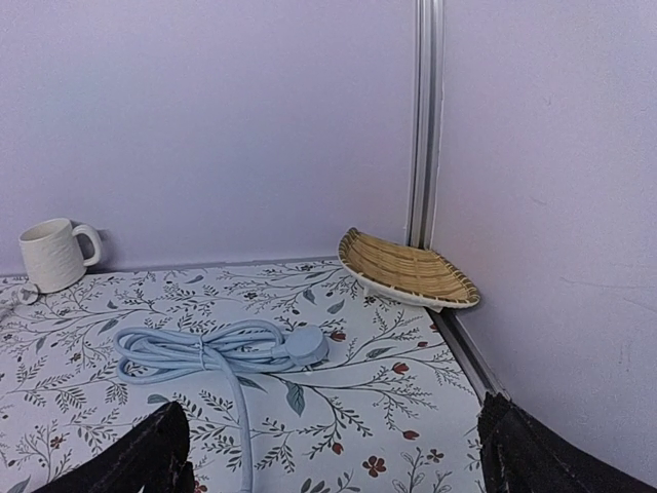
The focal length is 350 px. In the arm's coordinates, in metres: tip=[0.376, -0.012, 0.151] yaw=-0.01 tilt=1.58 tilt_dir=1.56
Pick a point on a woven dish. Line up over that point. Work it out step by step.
Woven dish: at (414, 276)
Where the gripper would land: below the picture
Offset right in the picture ≈ 0.106 m
Offset up in the picture ≈ 0.324 m
Picture right, in the arm's axes = (cos(yaw), sin(yaw)) = (cos(-0.01), sin(-0.01)) = (1.000, -0.010)
Picture up, in the arm's axes = (-sin(yaw), cos(yaw)) = (0.010, 1.000)
Move = offset right × picture right + offset up × picture up = 0.106 × (1.000, -0.010) + 0.324 × (0.010, 1.000) = (0.109, 0.323) m
Goal = tip + move = (0.376, -0.012) + (0.109, 0.323) = (0.485, 0.311) m
Length of the move = √(0.109² + 0.323²) = 0.341 m
Lined up to begin with (within 0.02 m)? 0.341 ≥ 0.02, so no
